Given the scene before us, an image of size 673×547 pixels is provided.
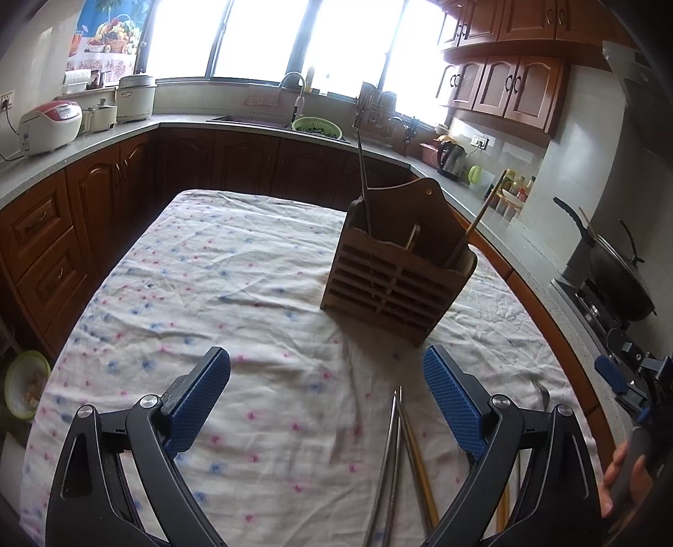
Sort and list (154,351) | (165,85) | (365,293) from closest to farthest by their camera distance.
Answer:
(154,351) < (365,293) < (165,85)

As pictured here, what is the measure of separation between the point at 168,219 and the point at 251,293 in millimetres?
245

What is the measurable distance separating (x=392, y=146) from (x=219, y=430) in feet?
5.97

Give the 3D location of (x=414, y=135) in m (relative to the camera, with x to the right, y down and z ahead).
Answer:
(0.605, -0.946, 1.488)

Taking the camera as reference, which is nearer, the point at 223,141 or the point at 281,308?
the point at 281,308

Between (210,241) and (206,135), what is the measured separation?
1100 mm

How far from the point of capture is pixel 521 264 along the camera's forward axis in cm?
55.3

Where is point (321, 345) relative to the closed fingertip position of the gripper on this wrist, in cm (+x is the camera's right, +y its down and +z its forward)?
(-0.2, 4.1, 14.8)

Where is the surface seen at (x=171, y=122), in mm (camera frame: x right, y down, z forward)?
(-825, -833, 1045)

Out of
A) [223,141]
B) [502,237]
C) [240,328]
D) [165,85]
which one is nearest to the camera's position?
[240,328]

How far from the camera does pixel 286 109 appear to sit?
4.947 ft

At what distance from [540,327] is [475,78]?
1.47m

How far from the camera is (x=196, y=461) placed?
0.486ft

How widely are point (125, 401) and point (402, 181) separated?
1.48 m

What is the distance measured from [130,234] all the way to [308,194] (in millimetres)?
1013

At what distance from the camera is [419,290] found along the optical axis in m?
0.27

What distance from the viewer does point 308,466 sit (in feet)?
0.56

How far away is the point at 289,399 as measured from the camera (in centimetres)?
21.8

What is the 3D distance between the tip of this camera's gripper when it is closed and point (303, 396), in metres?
0.12

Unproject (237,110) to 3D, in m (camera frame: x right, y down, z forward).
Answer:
(-0.604, -1.163, 1.485)

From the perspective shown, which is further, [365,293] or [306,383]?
[365,293]

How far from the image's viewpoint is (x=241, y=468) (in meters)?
0.16

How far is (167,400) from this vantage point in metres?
0.07

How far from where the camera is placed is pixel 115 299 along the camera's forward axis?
24.0 centimetres

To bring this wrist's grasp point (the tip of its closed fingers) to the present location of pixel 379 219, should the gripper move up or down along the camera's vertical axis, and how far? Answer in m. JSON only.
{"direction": "up", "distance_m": 0.104}

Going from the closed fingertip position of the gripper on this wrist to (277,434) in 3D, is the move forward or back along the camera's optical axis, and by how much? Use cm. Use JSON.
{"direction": "forward", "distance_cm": 5.8}

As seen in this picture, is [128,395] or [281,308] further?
[281,308]
